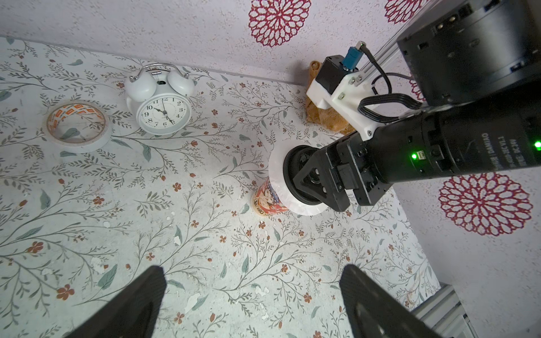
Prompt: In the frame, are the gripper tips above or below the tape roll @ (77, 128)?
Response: below

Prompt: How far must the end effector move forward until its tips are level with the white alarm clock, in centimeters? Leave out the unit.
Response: 27.8

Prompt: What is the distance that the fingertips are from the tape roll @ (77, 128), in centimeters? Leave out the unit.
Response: 43.5

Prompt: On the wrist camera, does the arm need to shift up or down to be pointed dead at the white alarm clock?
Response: up

